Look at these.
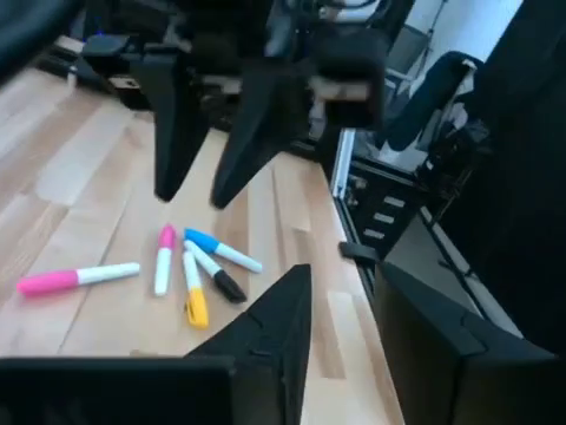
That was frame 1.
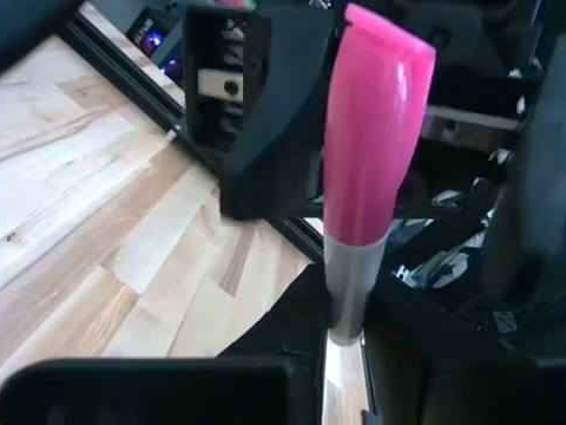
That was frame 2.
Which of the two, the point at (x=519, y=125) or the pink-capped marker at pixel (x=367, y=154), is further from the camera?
the point at (x=519, y=125)
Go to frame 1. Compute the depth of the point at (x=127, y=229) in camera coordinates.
15.1 inches
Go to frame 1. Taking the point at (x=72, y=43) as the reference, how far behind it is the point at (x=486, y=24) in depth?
80.7 inches
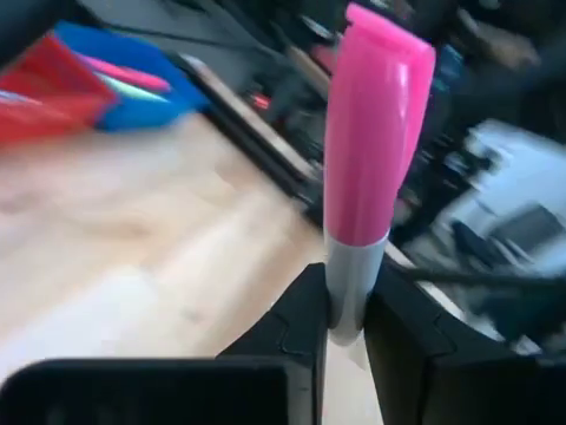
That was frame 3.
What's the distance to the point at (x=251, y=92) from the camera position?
98.1 inches
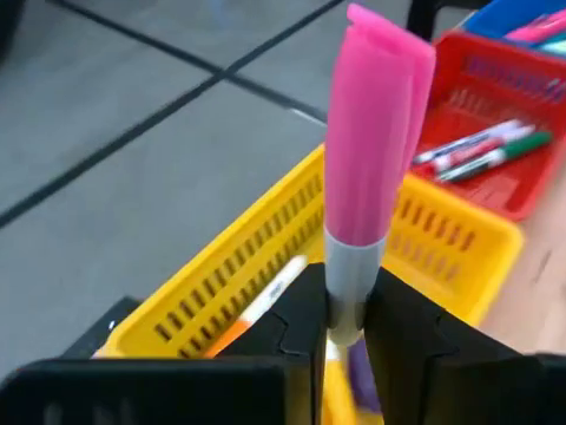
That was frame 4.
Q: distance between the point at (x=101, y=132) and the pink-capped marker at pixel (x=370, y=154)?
76.9 inches
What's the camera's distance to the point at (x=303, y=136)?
63.8 inches
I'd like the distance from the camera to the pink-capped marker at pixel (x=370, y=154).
2.4 inches
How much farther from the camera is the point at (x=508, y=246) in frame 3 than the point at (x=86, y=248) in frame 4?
64.0 inches
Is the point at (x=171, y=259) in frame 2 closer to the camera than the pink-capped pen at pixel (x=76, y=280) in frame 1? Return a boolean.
false
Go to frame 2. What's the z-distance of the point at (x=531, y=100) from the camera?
4.6 inches
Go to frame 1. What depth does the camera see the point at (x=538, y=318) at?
73.8 inches
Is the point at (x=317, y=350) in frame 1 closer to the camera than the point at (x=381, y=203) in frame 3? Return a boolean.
false
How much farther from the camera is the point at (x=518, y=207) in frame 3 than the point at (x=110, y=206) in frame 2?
112.8 inches
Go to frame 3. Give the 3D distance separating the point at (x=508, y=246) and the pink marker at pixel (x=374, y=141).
136.9 inches
